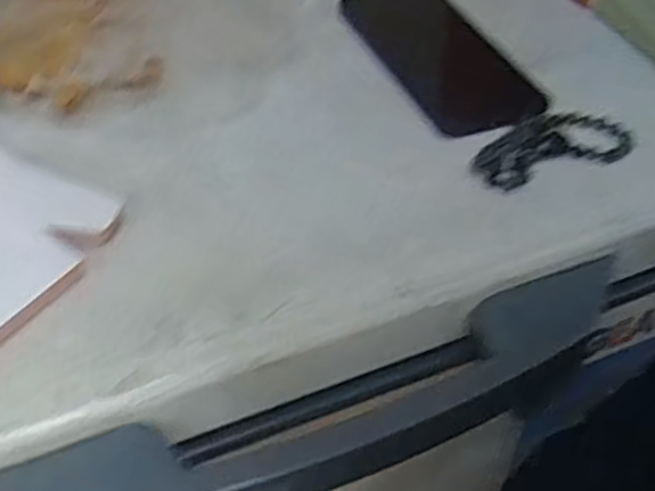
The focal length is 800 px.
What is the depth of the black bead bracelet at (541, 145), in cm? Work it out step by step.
Edges: (470, 168), (622, 126)
Actual span: about 9.4 cm
Span in the image = sqrt((622 - 470)^2 + (168 - 126)^2) = 158 px
Distance from the camera = focal length * actual span / span in the image = 800 * 9.4 / 158 = 47.6 cm
